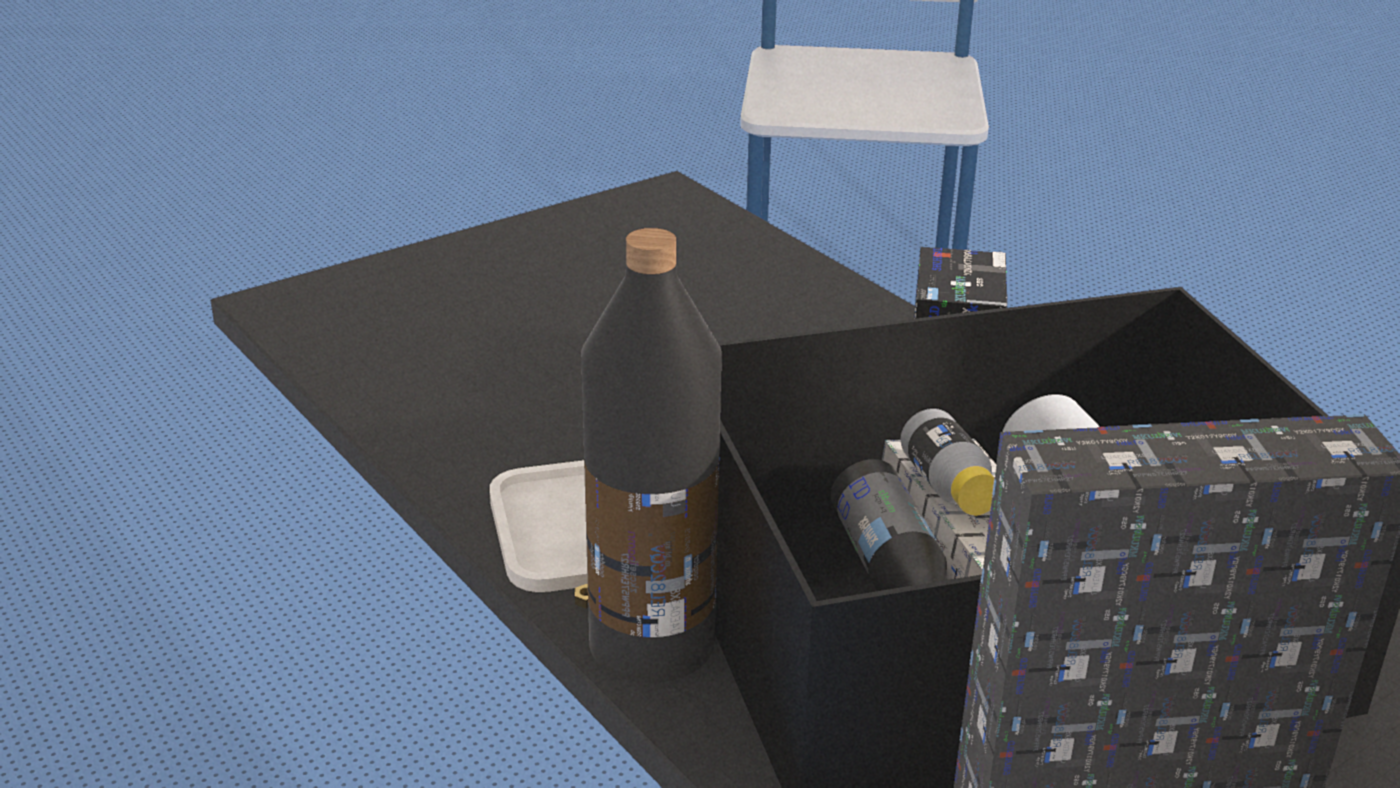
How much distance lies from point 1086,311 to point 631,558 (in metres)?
0.42

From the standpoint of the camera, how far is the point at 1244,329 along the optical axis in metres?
3.16

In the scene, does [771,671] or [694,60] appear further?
[694,60]

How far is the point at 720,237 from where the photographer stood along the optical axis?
168.3cm

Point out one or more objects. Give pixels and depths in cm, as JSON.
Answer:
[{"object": "bottle", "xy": [949, 460], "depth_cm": 106.8}]

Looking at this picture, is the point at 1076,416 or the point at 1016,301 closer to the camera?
the point at 1076,416

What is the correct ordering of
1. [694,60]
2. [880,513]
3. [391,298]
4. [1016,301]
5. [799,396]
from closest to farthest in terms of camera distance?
[880,513], [799,396], [391,298], [1016,301], [694,60]

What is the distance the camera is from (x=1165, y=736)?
0.86 meters

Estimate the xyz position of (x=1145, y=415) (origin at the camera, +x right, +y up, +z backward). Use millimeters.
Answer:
(356, -17, -1280)

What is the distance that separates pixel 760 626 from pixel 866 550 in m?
0.11

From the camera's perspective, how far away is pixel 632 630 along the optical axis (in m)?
1.06

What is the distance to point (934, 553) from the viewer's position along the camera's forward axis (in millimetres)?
1053

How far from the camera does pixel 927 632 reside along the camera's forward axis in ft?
3.02

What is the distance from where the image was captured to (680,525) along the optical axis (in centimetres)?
102.3

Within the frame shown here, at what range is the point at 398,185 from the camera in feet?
12.12

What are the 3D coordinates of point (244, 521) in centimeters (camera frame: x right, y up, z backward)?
(-72.9, -20.4, -256.1)

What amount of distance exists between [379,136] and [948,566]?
312.3 centimetres

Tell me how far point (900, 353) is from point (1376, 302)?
7.942ft
